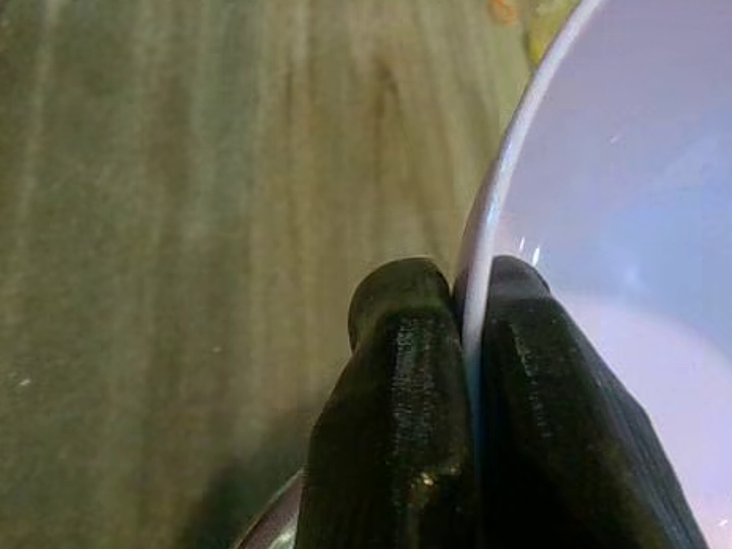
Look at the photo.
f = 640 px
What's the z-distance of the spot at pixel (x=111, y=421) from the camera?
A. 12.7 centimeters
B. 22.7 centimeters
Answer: A
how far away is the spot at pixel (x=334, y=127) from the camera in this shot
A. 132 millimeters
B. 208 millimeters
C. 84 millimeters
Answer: B
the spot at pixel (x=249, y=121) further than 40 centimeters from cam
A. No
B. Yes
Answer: A
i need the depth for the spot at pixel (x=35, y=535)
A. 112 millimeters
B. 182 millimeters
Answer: A
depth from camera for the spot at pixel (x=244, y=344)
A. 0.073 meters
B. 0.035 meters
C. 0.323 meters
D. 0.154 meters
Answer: D
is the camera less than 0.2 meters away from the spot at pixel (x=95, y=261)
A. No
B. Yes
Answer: B
